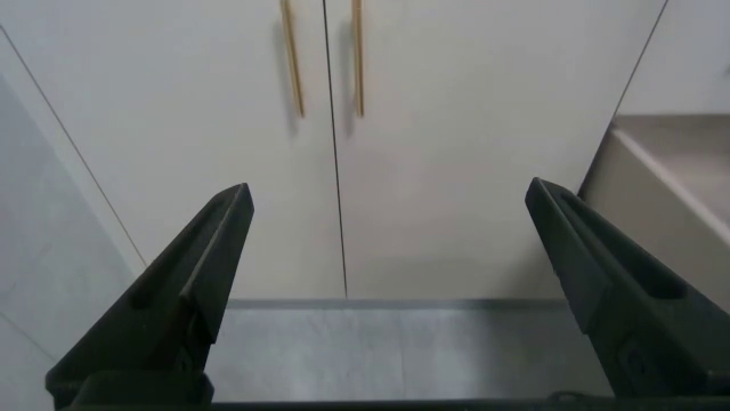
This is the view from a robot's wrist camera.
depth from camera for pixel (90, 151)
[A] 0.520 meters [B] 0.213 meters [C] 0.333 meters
[A] 0.520 meters
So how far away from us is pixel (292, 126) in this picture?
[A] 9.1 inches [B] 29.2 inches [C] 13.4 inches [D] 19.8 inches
[D] 19.8 inches
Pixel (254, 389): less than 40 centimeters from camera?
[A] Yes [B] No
[B] No
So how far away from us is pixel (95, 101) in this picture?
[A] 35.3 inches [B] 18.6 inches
[B] 18.6 inches
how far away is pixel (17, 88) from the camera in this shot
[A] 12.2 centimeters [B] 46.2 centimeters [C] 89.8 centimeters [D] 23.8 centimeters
[B] 46.2 centimeters
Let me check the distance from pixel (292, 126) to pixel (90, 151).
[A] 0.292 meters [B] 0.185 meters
[A] 0.292 meters
